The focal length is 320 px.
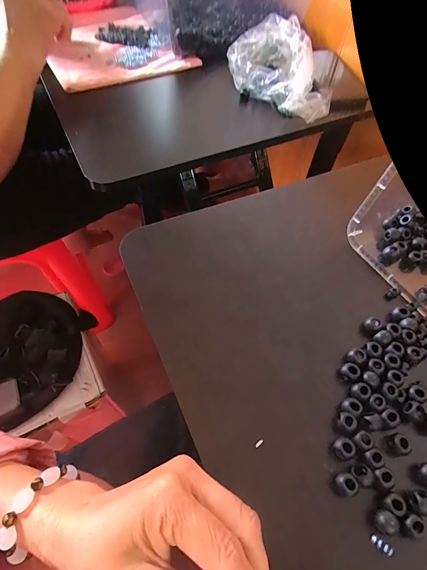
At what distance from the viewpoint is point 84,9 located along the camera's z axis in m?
0.64

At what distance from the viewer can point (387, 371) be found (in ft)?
0.92

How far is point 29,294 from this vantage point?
61.3 cm

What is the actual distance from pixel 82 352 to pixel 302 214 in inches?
17.53

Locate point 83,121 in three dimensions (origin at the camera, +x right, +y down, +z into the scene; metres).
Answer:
(-0.210, -0.264, 0.524)

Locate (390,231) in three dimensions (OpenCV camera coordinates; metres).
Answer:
(0.194, -0.059, 0.355)

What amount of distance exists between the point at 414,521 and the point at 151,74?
0.67 meters

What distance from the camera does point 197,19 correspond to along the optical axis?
619mm

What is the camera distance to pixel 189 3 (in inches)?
22.38

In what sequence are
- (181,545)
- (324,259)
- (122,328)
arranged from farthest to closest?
(122,328) > (324,259) > (181,545)

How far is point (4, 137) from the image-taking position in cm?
44.0

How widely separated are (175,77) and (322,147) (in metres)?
0.29

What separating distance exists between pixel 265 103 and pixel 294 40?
9.4 cm

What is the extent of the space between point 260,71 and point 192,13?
23.1cm

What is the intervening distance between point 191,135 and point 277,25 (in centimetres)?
21.2

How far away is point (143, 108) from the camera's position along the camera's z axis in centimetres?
56.7

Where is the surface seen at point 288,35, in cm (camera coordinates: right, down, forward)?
(11.8, -39.1, 50.9)

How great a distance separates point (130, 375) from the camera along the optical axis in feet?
3.61

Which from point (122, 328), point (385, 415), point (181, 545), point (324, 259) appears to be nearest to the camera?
point (181, 545)

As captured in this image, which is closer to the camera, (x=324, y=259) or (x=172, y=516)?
(x=172, y=516)

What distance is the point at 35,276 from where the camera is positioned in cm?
122.2

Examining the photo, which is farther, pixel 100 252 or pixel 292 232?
pixel 100 252

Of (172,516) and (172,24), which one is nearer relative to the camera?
(172,516)
